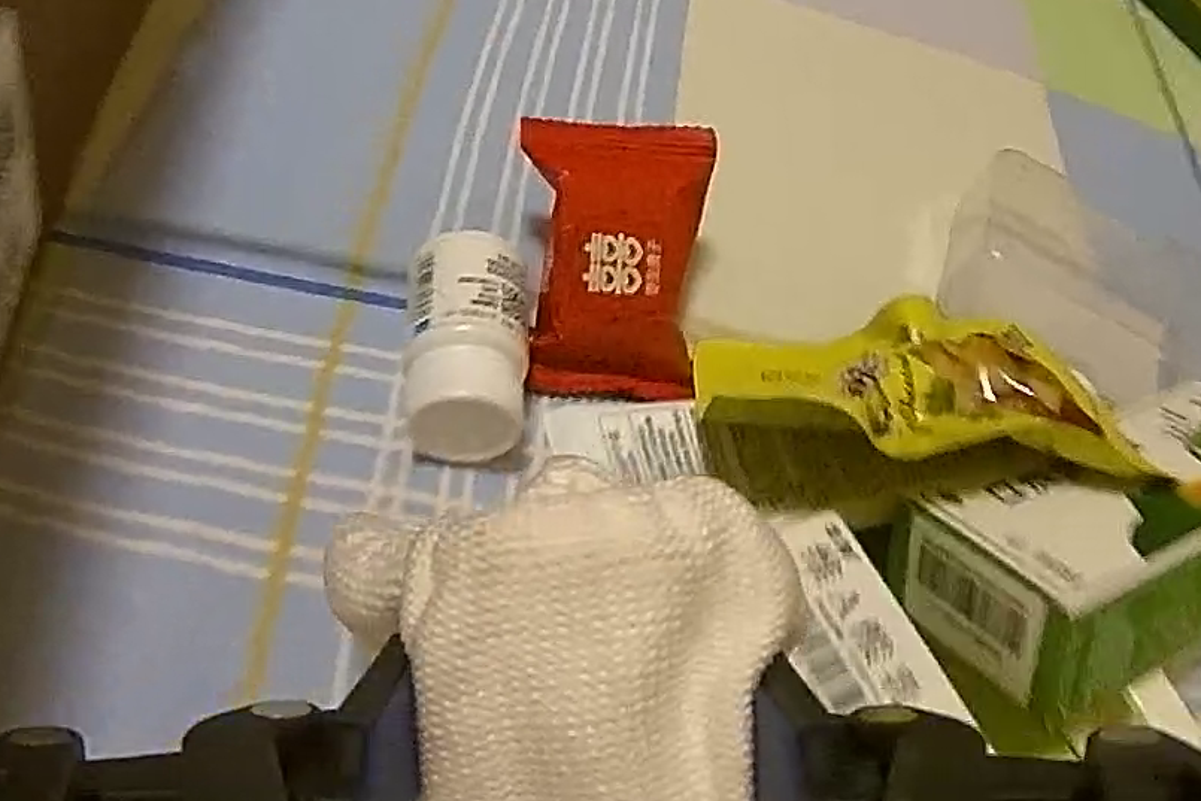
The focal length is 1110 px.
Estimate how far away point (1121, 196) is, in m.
0.37
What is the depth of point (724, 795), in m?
0.13
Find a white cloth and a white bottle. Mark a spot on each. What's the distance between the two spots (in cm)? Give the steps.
White cloth: at (601, 643), depth ≈ 13.8 cm
White bottle: at (469, 345), depth ≈ 23.0 cm
Gap in the image plane ≈ 4.9 cm
Depth gap = 23.0 - 13.8 = 9.2 cm
Straight-line distance = √(gap in the image plane² + depth gap²) = √(4.9² + 9.2²) = 10.4 cm
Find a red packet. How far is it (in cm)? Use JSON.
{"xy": [616, 260], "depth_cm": 25.1}
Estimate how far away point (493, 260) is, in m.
0.24
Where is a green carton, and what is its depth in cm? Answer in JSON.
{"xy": [1107, 567], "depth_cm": 20.2}
